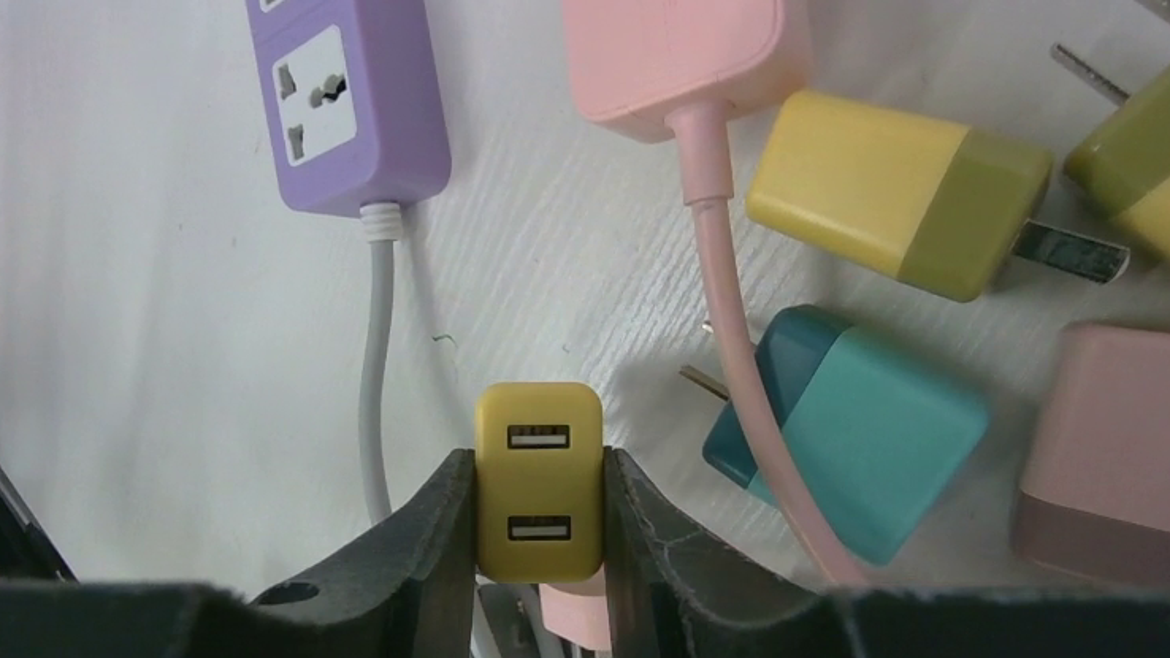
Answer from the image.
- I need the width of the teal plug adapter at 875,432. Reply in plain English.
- The teal plug adapter at 875,432 has a width of 4.4 centimeters.
